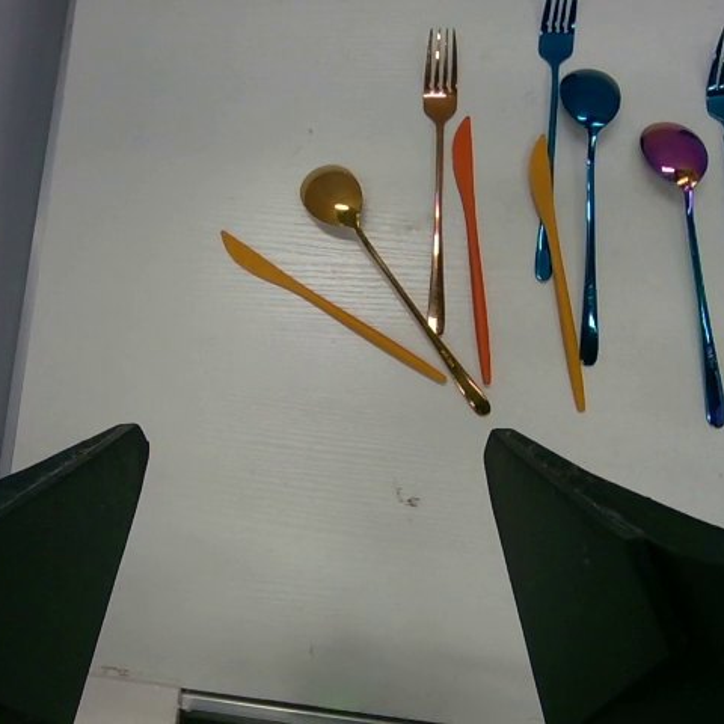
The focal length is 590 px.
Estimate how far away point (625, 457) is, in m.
0.38
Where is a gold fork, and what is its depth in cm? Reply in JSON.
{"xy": [441, 52], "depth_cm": 41.1}
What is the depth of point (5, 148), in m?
0.43
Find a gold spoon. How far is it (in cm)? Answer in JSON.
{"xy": [331, 189], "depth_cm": 40.4}
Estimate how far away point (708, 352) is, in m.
0.38
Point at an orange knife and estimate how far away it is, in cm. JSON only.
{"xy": [465, 174], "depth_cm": 40.5}
